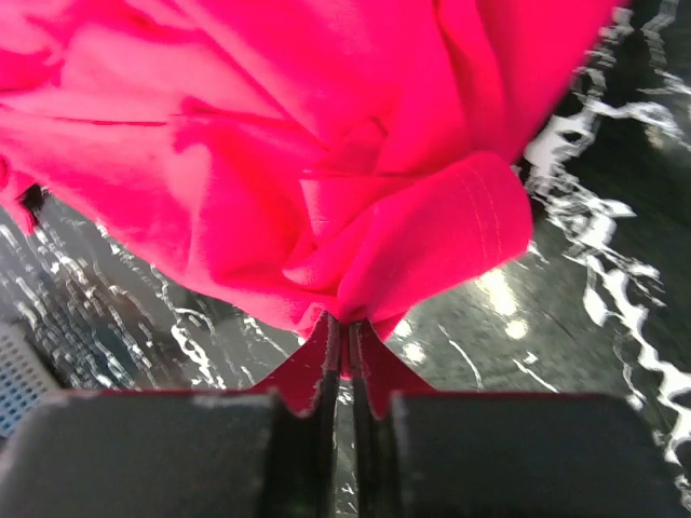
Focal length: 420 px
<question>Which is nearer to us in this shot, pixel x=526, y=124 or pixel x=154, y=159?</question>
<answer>Pixel x=526, y=124</answer>
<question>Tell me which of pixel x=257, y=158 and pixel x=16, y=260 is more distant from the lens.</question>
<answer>Pixel x=16, y=260</answer>
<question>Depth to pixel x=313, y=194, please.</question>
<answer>0.161 metres</answer>
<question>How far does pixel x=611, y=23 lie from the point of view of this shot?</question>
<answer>0.129 metres</answer>
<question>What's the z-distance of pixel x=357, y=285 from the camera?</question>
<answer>0.131 metres</answer>
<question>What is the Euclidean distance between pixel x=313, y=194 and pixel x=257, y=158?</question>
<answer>0.047 metres</answer>
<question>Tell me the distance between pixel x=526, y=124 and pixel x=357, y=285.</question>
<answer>0.084 metres</answer>
